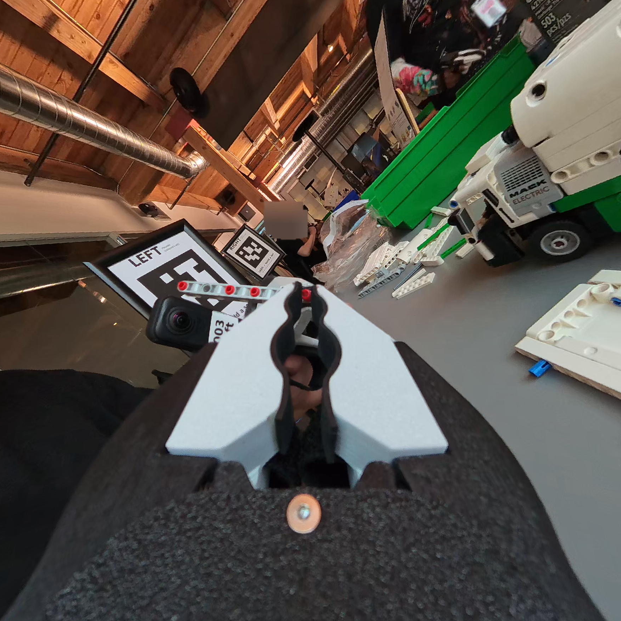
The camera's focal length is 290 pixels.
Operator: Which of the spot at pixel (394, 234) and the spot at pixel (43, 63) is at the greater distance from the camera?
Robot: In this photo, of the spot at pixel (394, 234) and the spot at pixel (43, 63), the more distant one is the spot at pixel (43, 63).
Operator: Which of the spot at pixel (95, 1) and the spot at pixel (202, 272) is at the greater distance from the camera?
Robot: In this photo, of the spot at pixel (95, 1) and the spot at pixel (202, 272), the more distant one is the spot at pixel (95, 1).
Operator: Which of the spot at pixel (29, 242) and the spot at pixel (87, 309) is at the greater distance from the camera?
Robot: In this photo, of the spot at pixel (29, 242) and the spot at pixel (87, 309), the more distant one is the spot at pixel (87, 309).
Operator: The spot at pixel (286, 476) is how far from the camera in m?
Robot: The spot at pixel (286, 476) sits 0.23 metres from the camera.
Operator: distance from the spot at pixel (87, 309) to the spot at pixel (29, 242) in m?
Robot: The direct distance between the spot at pixel (87, 309) and the spot at pixel (29, 242) works out to 1.18 metres.
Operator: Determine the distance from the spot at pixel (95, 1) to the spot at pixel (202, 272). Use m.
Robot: A string stretched from the spot at pixel (95, 1) to the spot at pixel (202, 272) would measure 3.43 metres.
